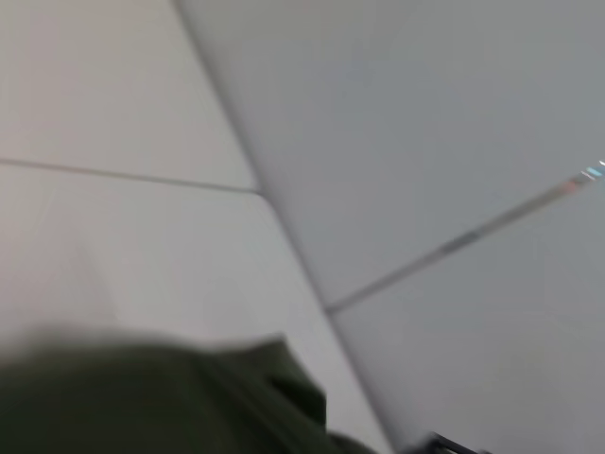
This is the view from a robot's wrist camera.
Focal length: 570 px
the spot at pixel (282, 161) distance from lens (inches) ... 26.7
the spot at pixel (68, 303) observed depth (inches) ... 14.7
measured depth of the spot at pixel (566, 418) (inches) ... 21.9
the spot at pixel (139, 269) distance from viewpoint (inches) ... 17.7
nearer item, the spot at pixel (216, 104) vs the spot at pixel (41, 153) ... spot at pixel (41, 153)
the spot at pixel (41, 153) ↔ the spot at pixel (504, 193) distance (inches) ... 16.5
